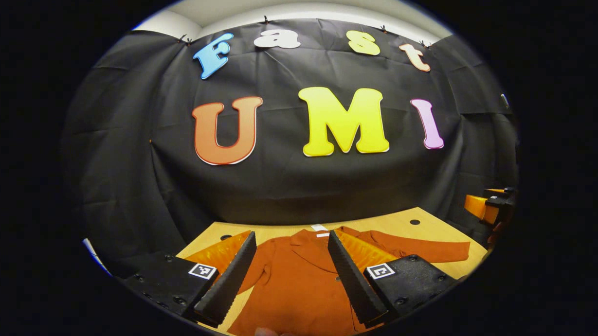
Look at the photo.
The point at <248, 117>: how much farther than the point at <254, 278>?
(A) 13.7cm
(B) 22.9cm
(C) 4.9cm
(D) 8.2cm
B
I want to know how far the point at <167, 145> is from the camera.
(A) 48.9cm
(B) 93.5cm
A
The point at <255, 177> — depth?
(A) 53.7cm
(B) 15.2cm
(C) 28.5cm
A
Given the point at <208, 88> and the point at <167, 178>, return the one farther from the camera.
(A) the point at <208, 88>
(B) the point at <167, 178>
B
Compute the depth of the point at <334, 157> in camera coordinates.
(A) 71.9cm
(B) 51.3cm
B
